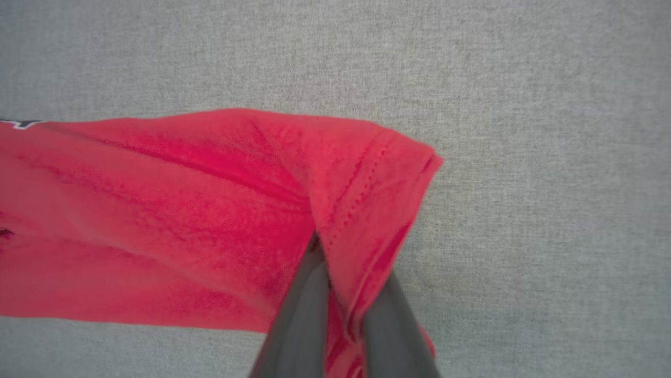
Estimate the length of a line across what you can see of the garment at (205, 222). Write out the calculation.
Real size ~ 12.6 cm
Edges: (186, 326), (226, 110)
Size in pixels = sqrt((226 - 186)**2 + (326 - 110)**2) = 220 px
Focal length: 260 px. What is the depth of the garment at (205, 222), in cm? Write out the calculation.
Depth = focal length * real size / size in pixels = 260 * 12.6 / 220 = 14.9 cm
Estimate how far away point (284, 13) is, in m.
0.136
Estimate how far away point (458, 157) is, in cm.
12.5
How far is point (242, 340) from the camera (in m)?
0.150
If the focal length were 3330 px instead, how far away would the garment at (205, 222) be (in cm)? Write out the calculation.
Depth = focal length * real size / size in pixels = 3330 * 12.6 / 220 = 190.7 cm
